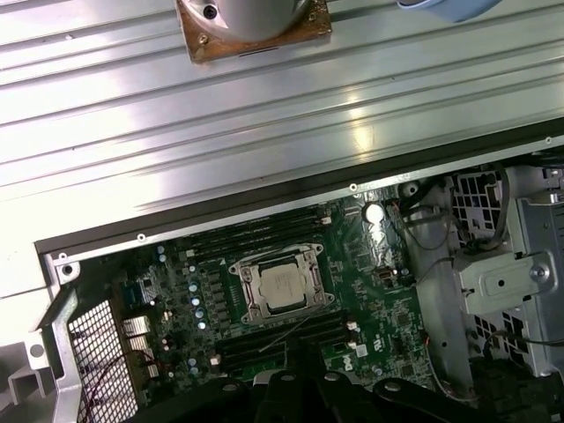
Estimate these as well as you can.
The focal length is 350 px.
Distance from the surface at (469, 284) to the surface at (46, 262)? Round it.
About 0.32 m.
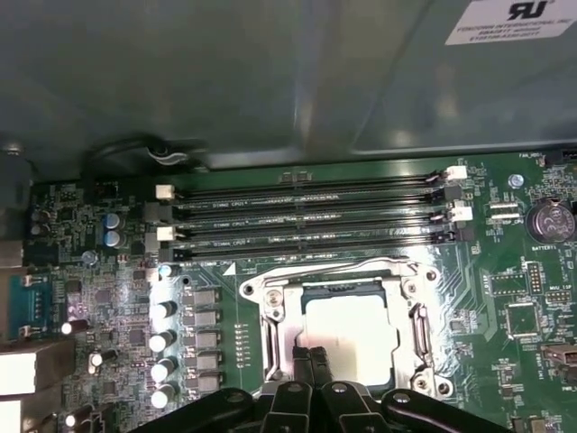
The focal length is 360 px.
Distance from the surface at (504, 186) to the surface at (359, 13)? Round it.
About 0.15 m.
